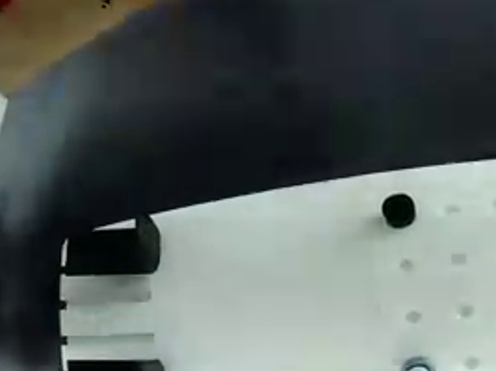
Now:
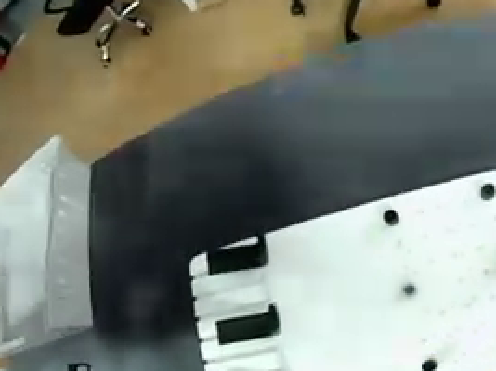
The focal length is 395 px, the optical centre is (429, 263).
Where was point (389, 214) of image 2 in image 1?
[396, 201]
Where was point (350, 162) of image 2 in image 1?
[332, 96]
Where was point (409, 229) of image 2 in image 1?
[431, 237]
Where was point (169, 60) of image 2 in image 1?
hidden
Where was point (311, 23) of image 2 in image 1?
out of view
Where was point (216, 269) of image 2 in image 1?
[78, 267]
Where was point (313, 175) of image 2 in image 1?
[263, 113]
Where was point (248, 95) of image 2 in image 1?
out of view
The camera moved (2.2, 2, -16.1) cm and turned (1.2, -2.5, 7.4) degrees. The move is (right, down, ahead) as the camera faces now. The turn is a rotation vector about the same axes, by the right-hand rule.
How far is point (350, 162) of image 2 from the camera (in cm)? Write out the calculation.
In image 1: (332, 96)
Lens distortion: too large to triangulate
Depth by eye ≈ 33.6 cm
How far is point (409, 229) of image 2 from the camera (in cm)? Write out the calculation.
In image 1: (431, 237)
Lens distortion: small
Corrected for the turn = (431, 237) rotated by (-1.2, 2.5, -7.4) degrees = (445, 244)
Shift in x = 445 - 409 = 36 px
Pixels from centre = 445 - 429 = 16 px
Depth = (focal length · move right - pixels from centre · move ahead) / shift = (395 · 2.2 - 16 · (-16.1)) / 36 = (869 - (-257.6)) / 36 = 1126.6 / 36 = 31.3 cm
